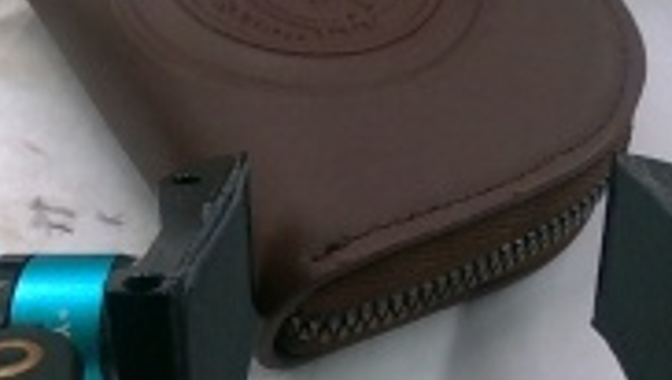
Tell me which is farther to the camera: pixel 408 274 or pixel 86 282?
pixel 408 274

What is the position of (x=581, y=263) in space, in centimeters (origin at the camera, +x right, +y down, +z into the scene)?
(4.3, 1.3, 14.0)

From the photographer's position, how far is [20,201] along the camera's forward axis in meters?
0.139

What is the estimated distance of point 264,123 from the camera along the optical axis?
116 millimetres

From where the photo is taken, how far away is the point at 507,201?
0.114 m

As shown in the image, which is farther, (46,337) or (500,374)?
(500,374)

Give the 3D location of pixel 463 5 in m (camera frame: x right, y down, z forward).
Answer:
(0.022, -0.031, 0.137)

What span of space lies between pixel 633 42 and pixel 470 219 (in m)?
0.046

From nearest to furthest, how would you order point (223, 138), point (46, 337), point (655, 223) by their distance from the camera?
point (46, 337), point (655, 223), point (223, 138)

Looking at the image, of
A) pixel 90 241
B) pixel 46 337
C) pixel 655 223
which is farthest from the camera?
pixel 90 241

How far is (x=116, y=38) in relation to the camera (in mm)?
130

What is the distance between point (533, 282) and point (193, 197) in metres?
0.072

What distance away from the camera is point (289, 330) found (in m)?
0.107

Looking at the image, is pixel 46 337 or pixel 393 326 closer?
pixel 46 337

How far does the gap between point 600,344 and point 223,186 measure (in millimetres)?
74

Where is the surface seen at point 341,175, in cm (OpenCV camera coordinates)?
(0.1, -0.2, 11.4)

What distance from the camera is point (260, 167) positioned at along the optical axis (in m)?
0.105

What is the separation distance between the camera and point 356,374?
0.408ft

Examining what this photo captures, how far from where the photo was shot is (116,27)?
0.428ft

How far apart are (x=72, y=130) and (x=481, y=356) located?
0.084 m

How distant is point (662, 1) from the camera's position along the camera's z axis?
0.187 metres

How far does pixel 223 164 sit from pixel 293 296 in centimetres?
1.8

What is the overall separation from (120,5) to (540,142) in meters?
0.071
